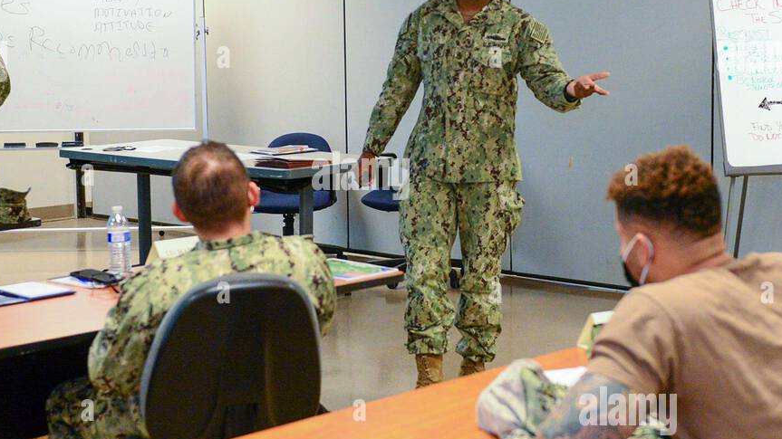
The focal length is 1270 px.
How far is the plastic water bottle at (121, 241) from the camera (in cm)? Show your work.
Edges: (117, 205), (121, 276)
Physical span parallel to the image plane ≈ 21.7 cm
Span in pixels = √((121 - 117)² + (276 - 205)²) = 71 px
Distance = focal length × physical span / span in pixels = 1270 × 21.7 / 71 = 388.2 cm
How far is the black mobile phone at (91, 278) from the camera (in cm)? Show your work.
Edges: (70, 272), (119, 282)
Physical span parallel to the image plane ≈ 15.0 cm
Span in pixels = √((119 - 70)² + (282 - 272)²) = 50 px
Distance = focal length × physical span / span in pixels = 1270 × 15.0 / 50 = 381.0 cm
